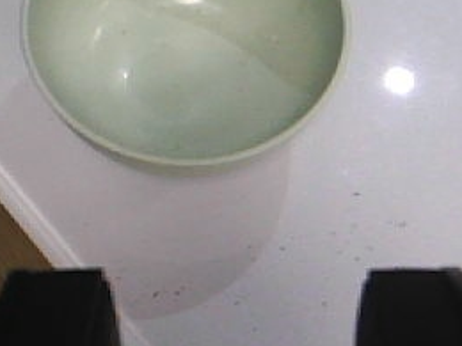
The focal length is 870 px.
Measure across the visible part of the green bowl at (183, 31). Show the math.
Real size ≈ 12.7 cm
Opposite edges: (23, 28), (345, 28)
Size in the image = 345 - 23 = 322 px
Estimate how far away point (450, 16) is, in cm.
43.5
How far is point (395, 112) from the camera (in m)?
0.41
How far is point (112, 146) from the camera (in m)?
0.29
